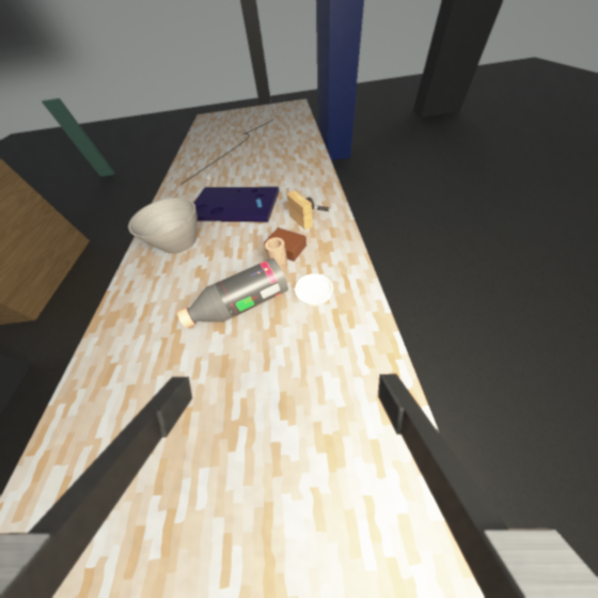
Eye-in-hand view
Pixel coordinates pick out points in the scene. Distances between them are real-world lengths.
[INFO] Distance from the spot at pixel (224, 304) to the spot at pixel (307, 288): 15 cm
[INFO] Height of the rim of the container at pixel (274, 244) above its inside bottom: 5 cm
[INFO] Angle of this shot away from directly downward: 36 degrees
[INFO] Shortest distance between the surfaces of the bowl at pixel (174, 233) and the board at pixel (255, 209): 3 cm
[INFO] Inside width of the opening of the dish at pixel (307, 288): 6 cm
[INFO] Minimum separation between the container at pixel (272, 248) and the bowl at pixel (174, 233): 18 cm
